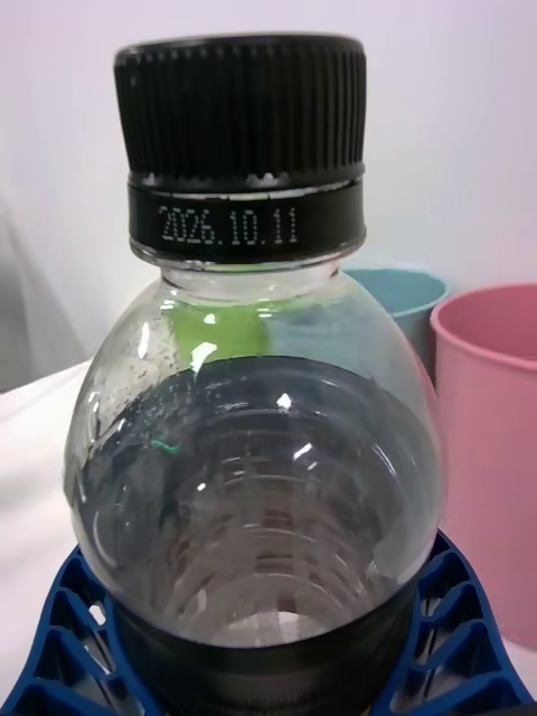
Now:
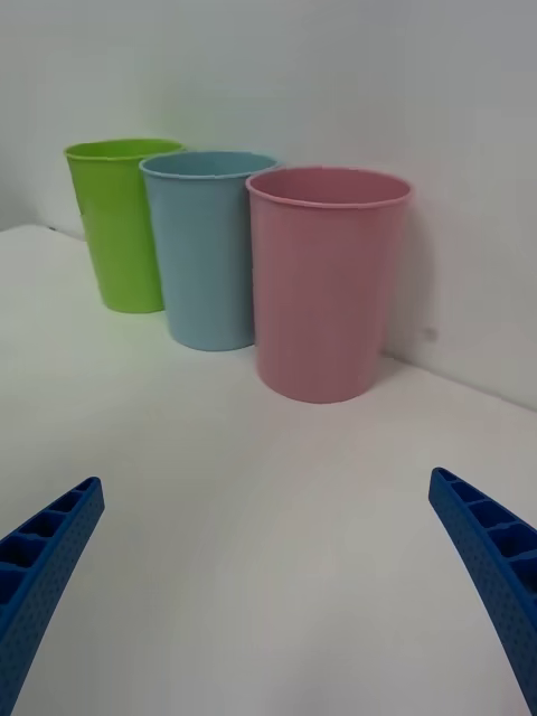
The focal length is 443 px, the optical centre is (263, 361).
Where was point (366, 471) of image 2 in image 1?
out of view
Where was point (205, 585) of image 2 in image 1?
out of view
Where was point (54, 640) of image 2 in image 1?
out of view
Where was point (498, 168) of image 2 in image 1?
out of view
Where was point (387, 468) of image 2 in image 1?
out of view
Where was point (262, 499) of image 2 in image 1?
out of view
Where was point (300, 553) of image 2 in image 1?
out of view
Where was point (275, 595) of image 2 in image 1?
out of view
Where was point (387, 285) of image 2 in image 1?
out of view
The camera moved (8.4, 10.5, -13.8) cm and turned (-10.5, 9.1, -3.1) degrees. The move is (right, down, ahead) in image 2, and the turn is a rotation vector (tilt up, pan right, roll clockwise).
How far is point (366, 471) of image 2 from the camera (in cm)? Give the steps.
Same point in image 1: out of view, so can't triangulate
Estimated depth ≈ 41.7 cm
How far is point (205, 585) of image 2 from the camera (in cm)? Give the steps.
Same point in image 1: out of view, so can't triangulate
Estimated depth ≈ 32.5 cm
